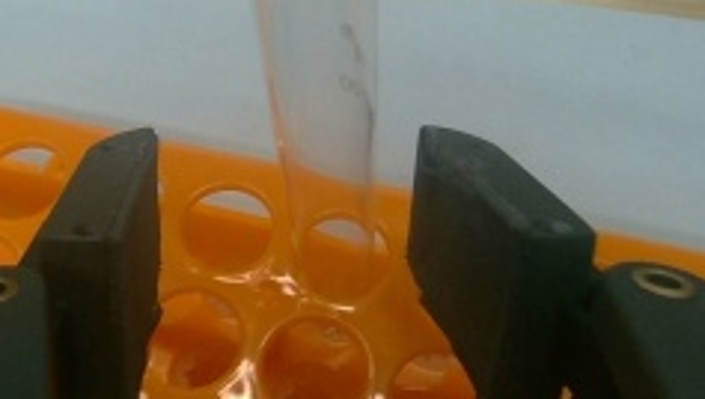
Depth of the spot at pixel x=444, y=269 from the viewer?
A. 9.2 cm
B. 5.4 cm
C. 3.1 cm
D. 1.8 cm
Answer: A
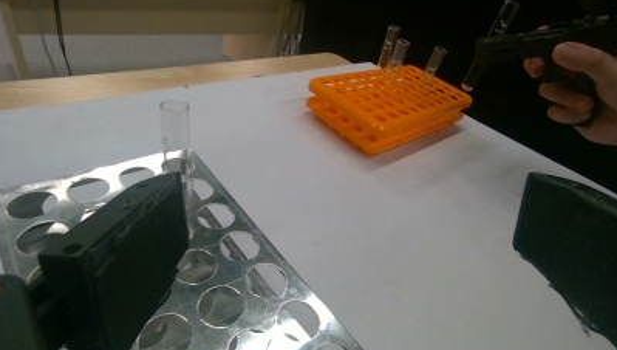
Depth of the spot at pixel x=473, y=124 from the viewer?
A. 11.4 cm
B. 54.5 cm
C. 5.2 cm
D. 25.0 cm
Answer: B
